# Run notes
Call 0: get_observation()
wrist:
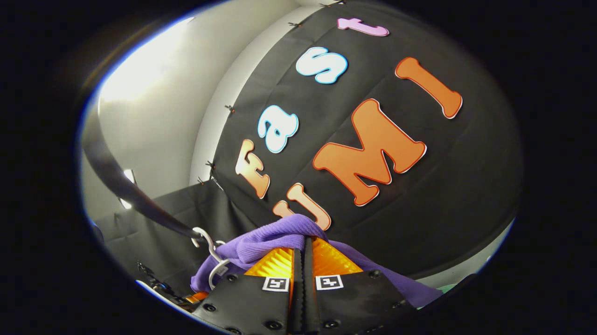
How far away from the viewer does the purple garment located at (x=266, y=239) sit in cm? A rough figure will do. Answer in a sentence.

I'd say 13 cm.

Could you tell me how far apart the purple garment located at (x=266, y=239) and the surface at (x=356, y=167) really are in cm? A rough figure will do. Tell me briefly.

Just about 48 cm.

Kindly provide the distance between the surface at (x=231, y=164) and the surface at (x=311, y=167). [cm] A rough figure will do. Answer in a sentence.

It's about 59 cm.

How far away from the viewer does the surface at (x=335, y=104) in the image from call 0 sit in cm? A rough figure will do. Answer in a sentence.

The camera is 52 cm from the surface at (x=335, y=104) in the image from call 0.

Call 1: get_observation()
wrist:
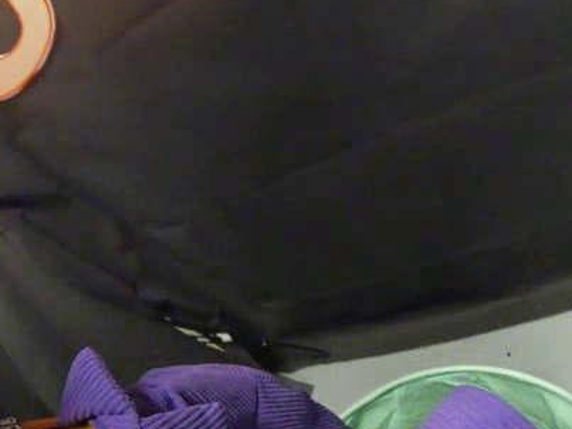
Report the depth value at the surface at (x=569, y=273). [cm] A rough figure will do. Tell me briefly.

88 cm, roughly.

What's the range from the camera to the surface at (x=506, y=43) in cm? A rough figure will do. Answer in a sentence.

I'd say 56 cm.

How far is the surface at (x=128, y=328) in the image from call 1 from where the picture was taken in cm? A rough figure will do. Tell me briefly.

Around 100 cm.

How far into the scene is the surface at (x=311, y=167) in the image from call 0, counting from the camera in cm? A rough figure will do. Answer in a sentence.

The camera is 63 cm from the surface at (x=311, y=167) in the image from call 0.

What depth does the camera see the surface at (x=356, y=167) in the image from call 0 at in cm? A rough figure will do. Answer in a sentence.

It's about 53 cm away.

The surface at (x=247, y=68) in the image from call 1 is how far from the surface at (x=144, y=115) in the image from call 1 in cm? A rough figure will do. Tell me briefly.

Estimated: 20 cm.

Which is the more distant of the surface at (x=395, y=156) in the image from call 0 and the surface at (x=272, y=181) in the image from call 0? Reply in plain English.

The surface at (x=272, y=181) in the image from call 0, I'd say.

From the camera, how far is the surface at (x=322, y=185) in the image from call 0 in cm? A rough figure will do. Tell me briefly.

About 63 cm from the camera.

